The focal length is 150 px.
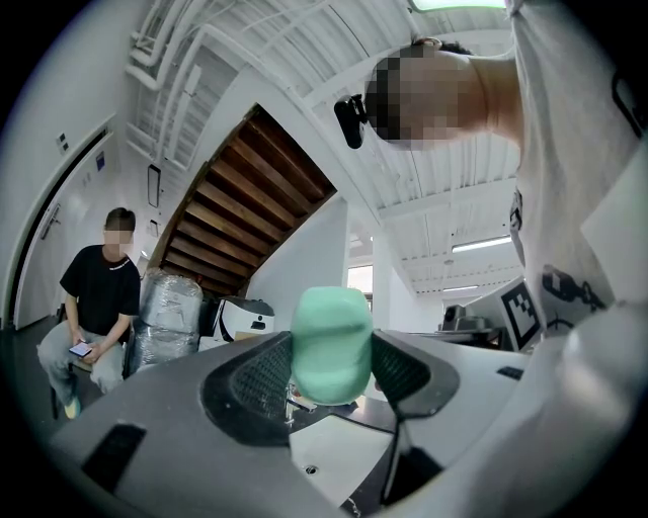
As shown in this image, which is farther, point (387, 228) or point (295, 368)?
point (387, 228)

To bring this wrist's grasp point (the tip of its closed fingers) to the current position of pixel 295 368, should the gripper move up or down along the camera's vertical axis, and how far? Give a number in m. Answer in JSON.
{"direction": "down", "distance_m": 0.018}

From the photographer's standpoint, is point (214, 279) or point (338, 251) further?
point (214, 279)

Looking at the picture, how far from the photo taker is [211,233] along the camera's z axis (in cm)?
166.0

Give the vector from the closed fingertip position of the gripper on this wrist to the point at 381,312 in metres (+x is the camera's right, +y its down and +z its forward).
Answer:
(0.696, 0.635, 1.802)

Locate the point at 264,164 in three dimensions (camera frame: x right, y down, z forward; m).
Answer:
(-0.654, -0.997, 1.389)

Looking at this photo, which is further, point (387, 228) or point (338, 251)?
point (387, 228)

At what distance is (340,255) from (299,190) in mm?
950

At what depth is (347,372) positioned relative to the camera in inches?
3.26

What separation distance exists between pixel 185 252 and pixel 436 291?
766.8 centimetres

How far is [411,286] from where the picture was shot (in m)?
5.057

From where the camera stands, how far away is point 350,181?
1.534 meters

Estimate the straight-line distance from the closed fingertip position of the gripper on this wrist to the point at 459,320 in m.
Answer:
0.148

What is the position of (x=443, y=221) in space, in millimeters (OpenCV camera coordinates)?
(1854, -623, 2082)

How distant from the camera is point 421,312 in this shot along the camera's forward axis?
223.65 inches

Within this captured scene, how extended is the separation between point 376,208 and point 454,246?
159.2 centimetres

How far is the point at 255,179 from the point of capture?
1471mm

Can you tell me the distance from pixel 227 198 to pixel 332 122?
1353 mm

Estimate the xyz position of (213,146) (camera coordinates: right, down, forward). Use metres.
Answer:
(-1.189, -1.186, 1.162)

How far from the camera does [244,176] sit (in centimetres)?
142.9

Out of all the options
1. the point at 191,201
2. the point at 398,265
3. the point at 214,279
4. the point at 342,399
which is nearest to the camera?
the point at 342,399

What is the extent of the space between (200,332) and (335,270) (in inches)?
64.68

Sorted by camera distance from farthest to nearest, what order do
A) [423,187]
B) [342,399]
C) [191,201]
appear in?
[423,187], [191,201], [342,399]

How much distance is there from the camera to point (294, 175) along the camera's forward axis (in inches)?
61.56

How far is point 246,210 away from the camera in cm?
165.5

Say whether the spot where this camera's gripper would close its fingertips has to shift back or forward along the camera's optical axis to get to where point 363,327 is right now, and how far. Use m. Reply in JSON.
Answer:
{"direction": "back", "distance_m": 0.020}

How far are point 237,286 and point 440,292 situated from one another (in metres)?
6.920
